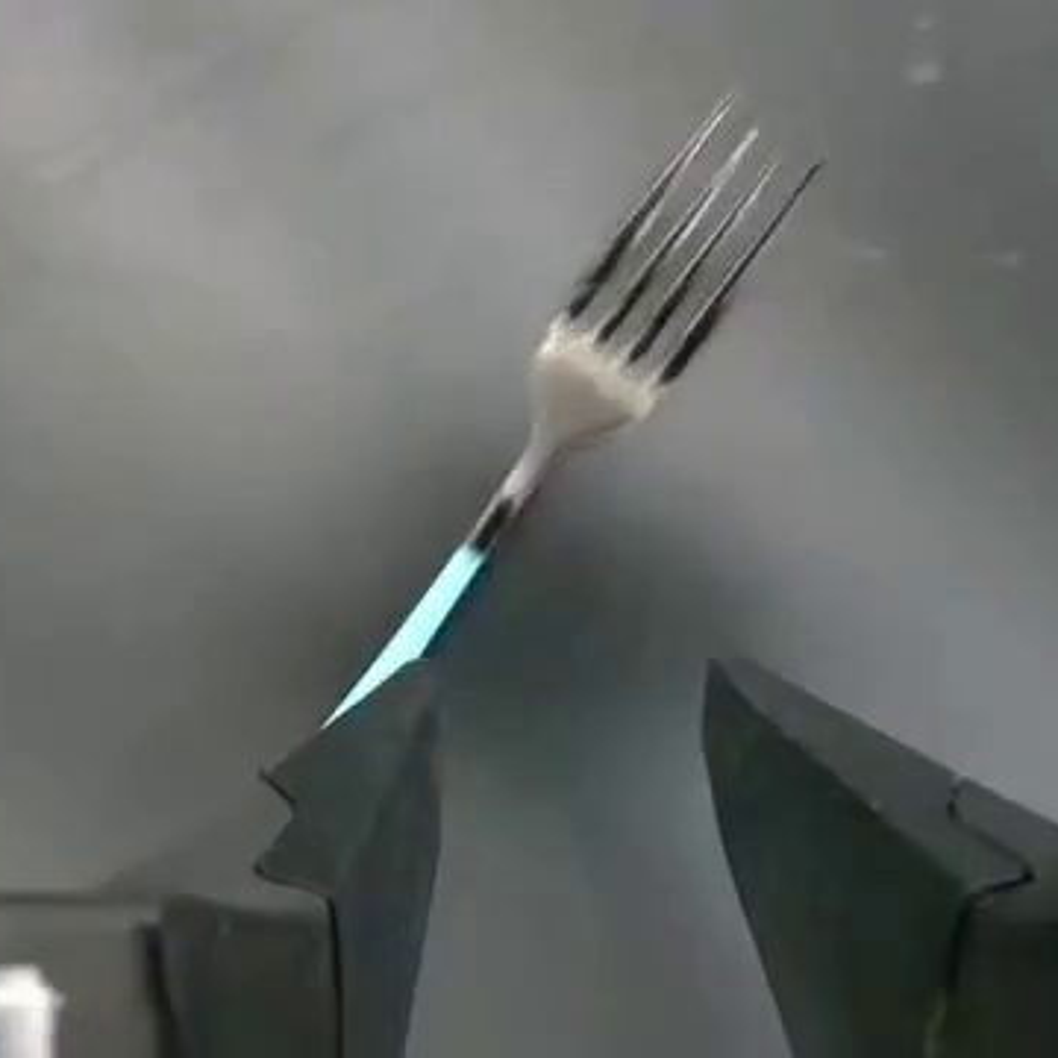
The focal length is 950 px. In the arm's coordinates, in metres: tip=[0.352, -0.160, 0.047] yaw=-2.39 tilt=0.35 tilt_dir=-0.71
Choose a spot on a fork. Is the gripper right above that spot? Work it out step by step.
Fork: at (548, 456)
Where the gripper would land: (554, 638)
Offset right in the image ≈ -0.001 m
Offset up in the image ≈ 0.030 m
Image right, in the arm's axes = (cos(yaw), sin(yaw)) = (cos(-2.39), sin(-2.39)) = (-0.731, -0.683)
Image up, in the arm's axes = (-sin(yaw), cos(yaw)) = (0.683, -0.731)
Move = offset right * image right + offset up * image up = -0.001 * (-0.731, -0.683) + 0.030 * (0.683, -0.731) = (0.021, -0.021) m
Target = tip + move = (0.352, -0.160) + (0.021, -0.021) = (0.373, -0.181) m
Distance to move = sqrt(0.021^2 + (-0.021)^2) = 0.030 m
Lined up (within 0.02 m)? 0.030 >= 0.02, so no
